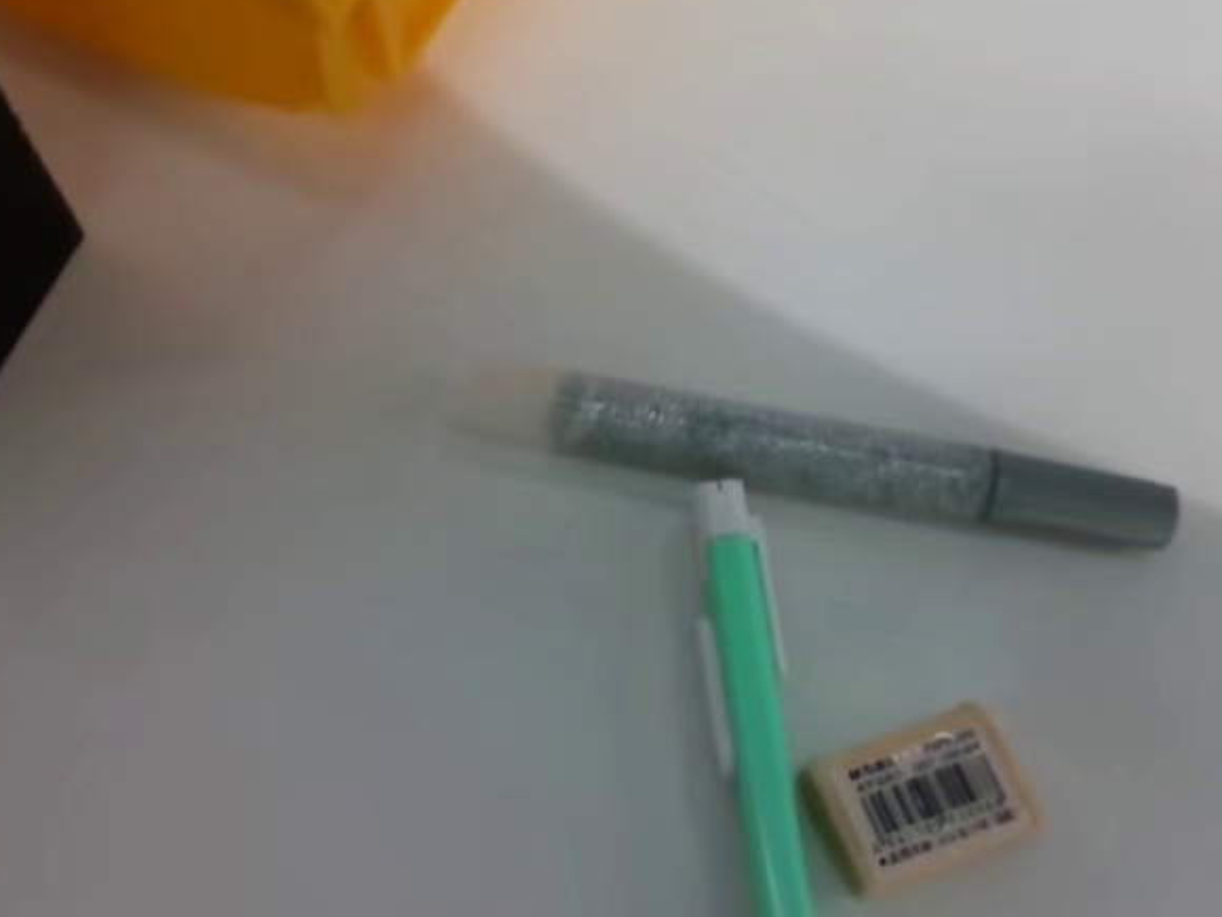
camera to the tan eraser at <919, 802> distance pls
roughly 0.214 meters
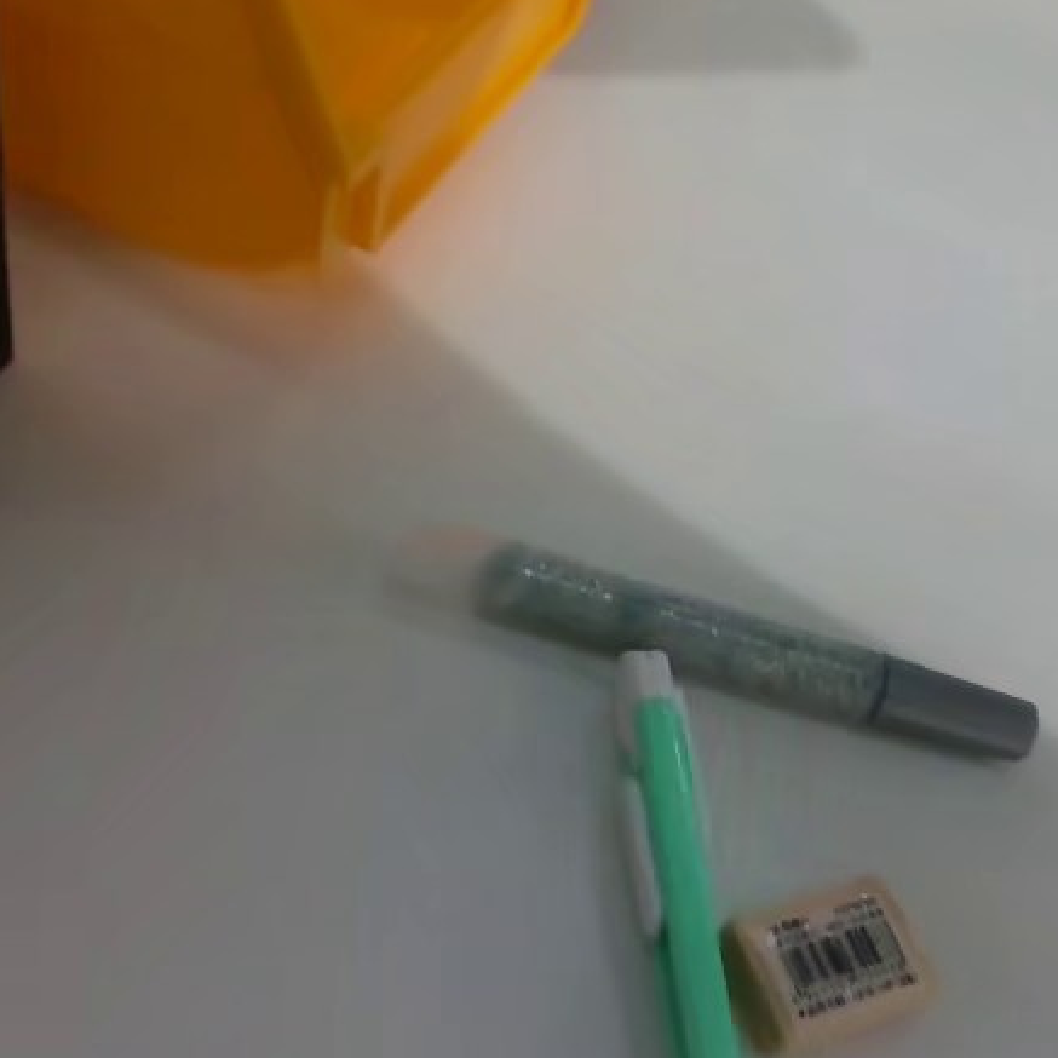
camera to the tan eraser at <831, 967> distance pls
roughly 0.257 meters
